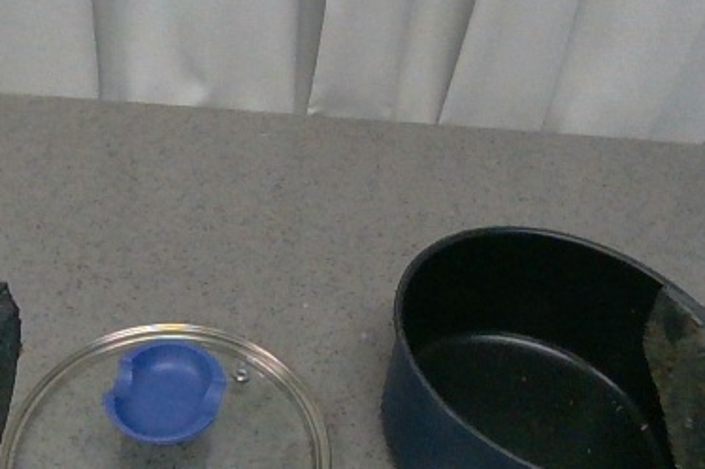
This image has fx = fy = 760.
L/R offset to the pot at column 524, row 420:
5.6 inches right
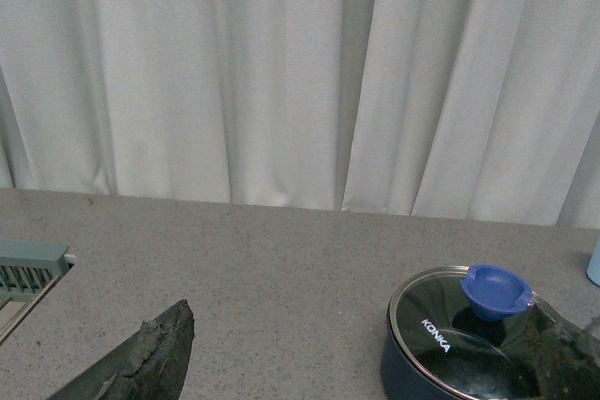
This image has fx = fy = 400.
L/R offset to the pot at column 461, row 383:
4.1 inches right
